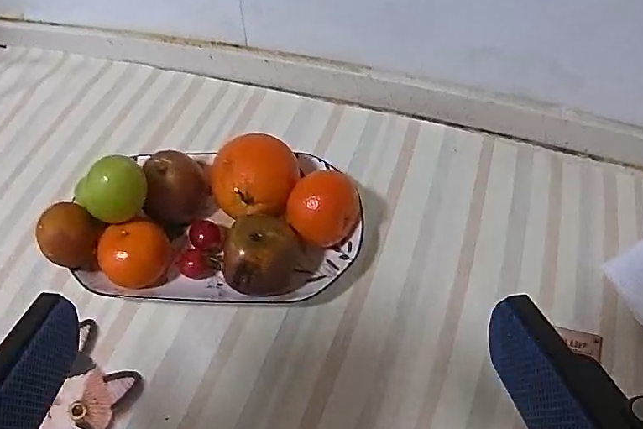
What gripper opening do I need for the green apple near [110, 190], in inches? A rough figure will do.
2 in
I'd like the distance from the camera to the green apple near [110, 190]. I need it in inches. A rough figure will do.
16 in
